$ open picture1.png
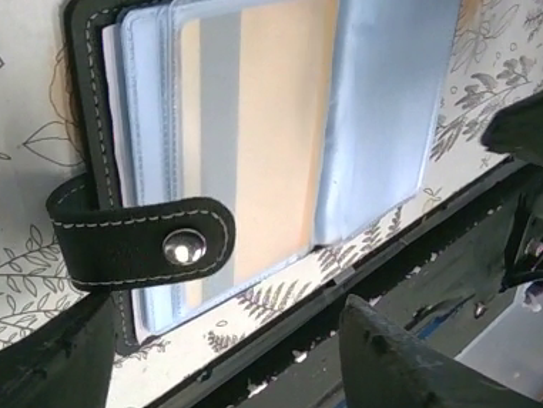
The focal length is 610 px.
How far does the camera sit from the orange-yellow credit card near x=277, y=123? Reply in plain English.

It's roughly 17.6 centimetres from the lens.

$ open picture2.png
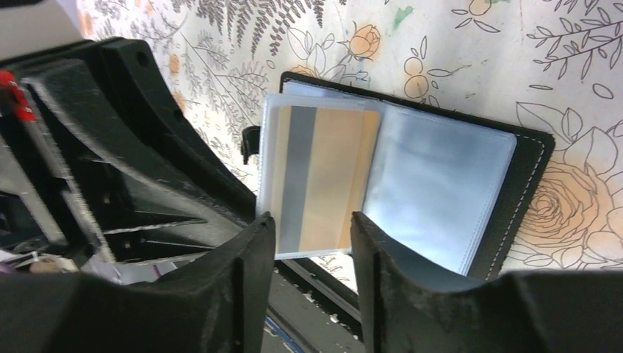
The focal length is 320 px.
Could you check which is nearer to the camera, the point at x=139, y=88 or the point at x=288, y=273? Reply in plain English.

The closer one is the point at x=139, y=88.

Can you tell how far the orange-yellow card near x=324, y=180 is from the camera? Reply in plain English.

Somewhere near 17.0 centimetres.

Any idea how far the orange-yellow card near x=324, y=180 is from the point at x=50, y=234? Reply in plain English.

About 13.5 centimetres, straight-line.

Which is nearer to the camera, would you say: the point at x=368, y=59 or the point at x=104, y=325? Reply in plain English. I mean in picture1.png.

The point at x=104, y=325 is nearer the lens.

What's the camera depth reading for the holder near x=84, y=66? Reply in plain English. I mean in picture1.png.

Depth: 13.1 centimetres.

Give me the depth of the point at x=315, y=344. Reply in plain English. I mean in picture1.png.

About 27.5 centimetres.

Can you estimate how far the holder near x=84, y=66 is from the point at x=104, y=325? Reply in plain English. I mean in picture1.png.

Roughly 5.6 centimetres in a straight line.

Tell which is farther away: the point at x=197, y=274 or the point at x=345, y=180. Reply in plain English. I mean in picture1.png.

the point at x=345, y=180

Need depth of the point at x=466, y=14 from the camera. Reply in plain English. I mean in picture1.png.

It's roughly 24.7 centimetres from the lens.

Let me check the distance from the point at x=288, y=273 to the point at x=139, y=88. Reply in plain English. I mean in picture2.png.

Just about 17.9 centimetres.

